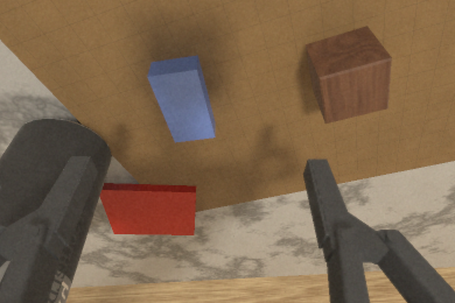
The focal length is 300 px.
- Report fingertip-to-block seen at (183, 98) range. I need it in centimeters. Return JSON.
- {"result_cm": 6.4}
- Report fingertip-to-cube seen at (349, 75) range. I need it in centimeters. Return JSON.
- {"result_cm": 8.6}
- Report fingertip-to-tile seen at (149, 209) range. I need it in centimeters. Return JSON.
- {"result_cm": 18.1}
